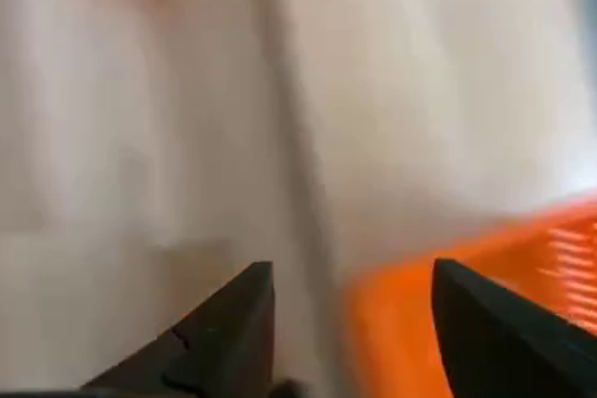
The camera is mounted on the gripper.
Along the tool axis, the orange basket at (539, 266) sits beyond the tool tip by 15.5 centimetres.
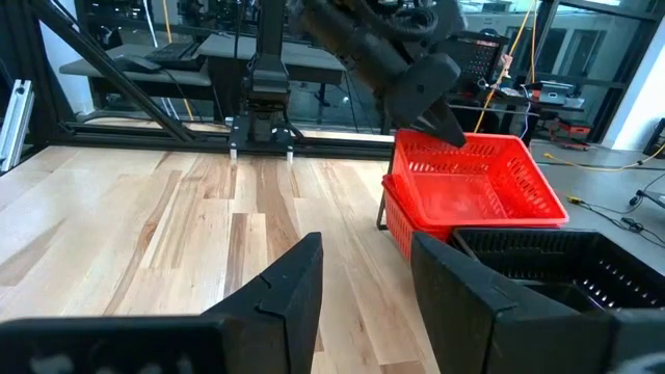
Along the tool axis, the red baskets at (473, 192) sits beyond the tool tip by 31.0 centimetres.
